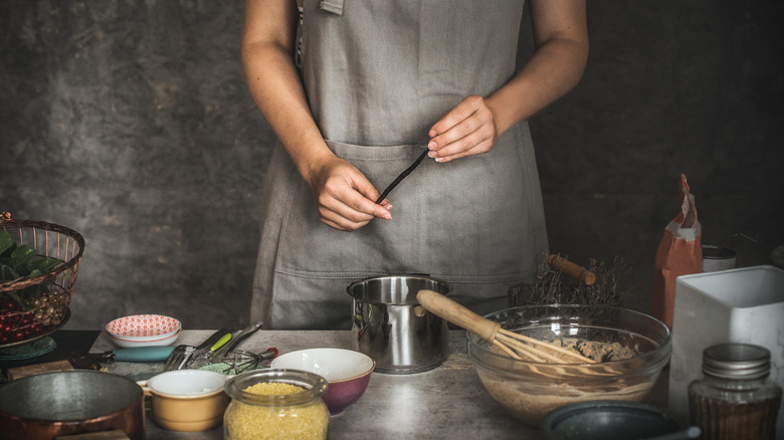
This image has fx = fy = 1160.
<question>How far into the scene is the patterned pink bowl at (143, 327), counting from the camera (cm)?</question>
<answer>170.2</answer>
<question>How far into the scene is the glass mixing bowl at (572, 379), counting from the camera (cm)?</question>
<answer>136.4</answer>
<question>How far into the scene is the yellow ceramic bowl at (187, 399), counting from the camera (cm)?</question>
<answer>138.7</answer>
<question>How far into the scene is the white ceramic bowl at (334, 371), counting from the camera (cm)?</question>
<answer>151.2</answer>
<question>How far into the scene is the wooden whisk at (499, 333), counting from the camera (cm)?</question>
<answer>144.3</answer>
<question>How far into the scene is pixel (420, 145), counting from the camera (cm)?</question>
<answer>191.1</answer>
